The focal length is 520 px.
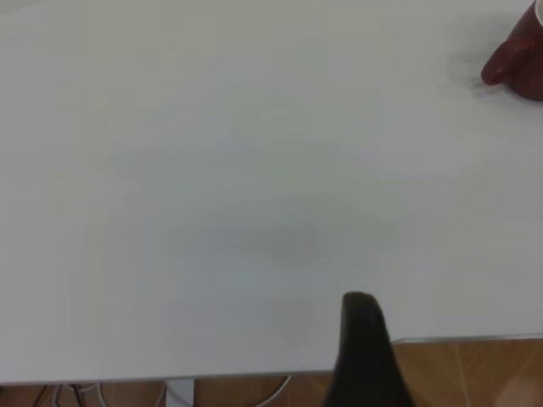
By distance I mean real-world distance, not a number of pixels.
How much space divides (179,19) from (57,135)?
0.652 feet

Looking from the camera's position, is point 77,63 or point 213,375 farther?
point 77,63

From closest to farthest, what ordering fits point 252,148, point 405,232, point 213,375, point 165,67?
point 213,375, point 405,232, point 252,148, point 165,67

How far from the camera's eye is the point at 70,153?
53.4cm

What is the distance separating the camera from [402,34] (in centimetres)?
60.2

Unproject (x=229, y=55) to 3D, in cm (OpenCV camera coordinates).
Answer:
(-5.4, -17.5, 59.1)

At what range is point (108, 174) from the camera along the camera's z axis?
1.713 ft

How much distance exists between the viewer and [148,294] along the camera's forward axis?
46.5 cm

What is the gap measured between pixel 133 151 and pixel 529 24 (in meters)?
0.407

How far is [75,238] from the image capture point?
0.491 m

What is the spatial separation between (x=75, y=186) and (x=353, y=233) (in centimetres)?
27.6

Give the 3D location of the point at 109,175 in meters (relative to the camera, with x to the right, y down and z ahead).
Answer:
(-0.167, -0.035, 0.522)

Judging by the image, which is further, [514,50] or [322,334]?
[514,50]

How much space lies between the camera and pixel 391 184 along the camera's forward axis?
1.676 feet

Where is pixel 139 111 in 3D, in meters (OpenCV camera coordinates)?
(-0.147, -0.105, 0.557)

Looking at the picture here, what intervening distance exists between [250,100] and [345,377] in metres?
0.496

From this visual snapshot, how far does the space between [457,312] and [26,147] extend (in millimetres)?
448

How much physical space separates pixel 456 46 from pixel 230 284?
0.374 meters

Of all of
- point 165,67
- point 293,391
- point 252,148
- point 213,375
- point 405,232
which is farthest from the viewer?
point 293,391

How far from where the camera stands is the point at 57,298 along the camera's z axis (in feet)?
1.526

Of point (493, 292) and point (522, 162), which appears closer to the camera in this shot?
point (493, 292)

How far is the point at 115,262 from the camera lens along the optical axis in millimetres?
479

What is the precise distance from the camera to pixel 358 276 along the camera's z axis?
1.535ft
